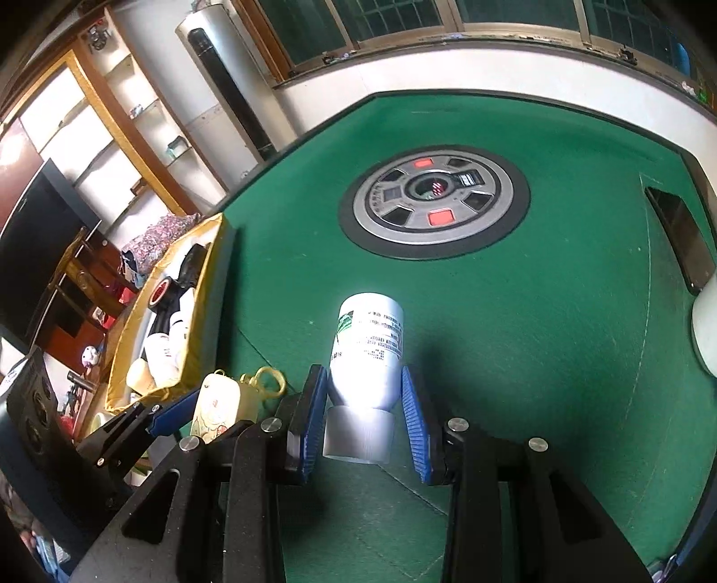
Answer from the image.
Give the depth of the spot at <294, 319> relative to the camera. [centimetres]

Approximately 23.8 cm

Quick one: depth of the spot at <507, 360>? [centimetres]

Approximately 15.8 cm

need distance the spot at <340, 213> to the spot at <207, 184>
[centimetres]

Approximately 185.2 cm

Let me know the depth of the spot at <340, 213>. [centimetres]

Approximately 30.4 cm

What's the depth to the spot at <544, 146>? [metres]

Approximately 0.265 m

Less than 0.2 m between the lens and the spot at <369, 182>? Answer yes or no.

No

